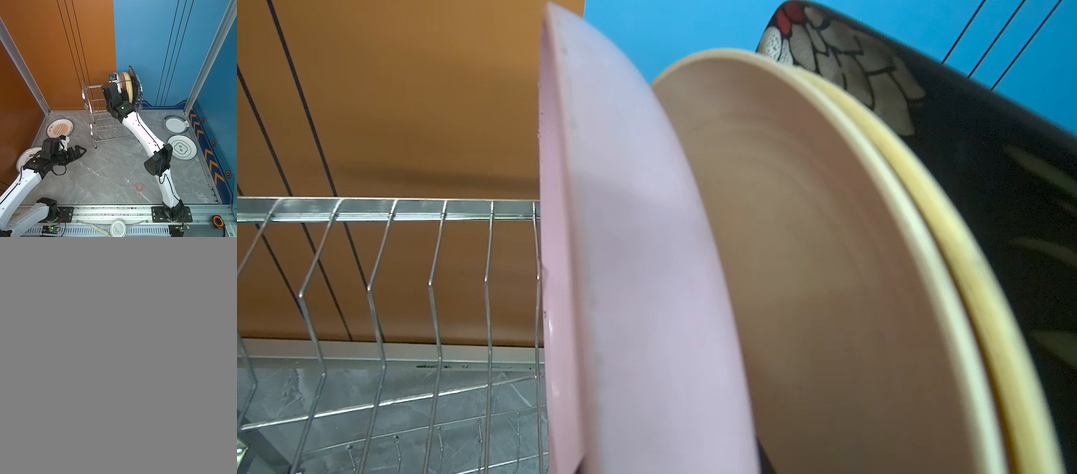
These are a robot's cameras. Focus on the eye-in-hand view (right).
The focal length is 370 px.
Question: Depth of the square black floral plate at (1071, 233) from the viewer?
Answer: around 80 millimetres

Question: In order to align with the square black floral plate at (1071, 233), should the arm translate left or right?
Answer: right

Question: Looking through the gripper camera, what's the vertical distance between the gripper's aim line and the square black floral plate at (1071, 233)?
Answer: up: 48 millimetres

